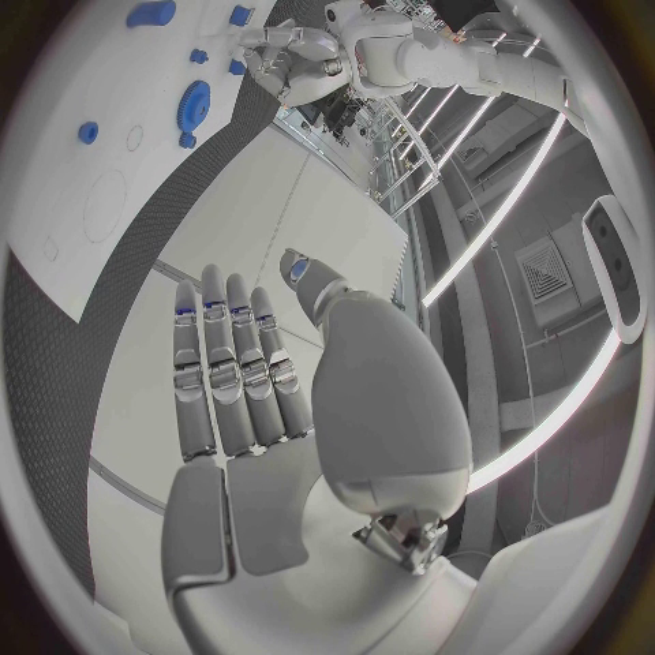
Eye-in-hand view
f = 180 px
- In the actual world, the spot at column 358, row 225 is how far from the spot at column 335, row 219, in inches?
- ~6.2 inches
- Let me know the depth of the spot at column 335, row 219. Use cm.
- ~103.2 centimetres
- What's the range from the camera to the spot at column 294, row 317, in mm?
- ~1048 millimetres
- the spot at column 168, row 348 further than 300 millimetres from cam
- yes
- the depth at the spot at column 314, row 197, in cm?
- ~98.3 centimetres
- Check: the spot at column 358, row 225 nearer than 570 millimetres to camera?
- no
